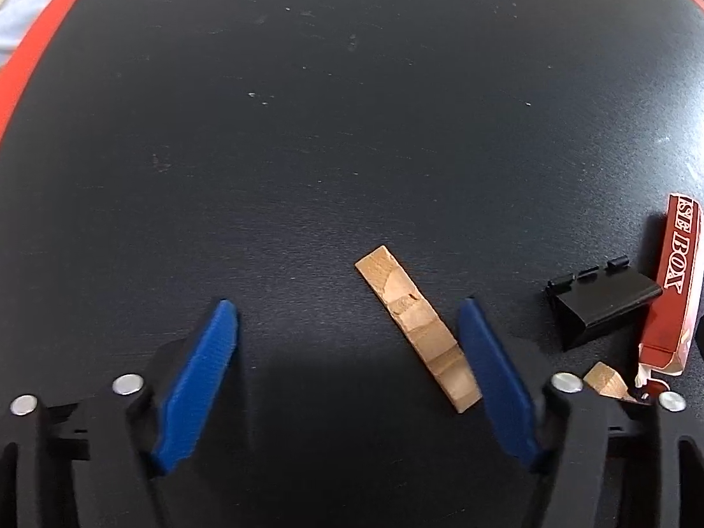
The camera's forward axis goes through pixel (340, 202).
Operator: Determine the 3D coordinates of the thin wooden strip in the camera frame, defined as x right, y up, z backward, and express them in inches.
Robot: (0.8, -1.5, -4.6)
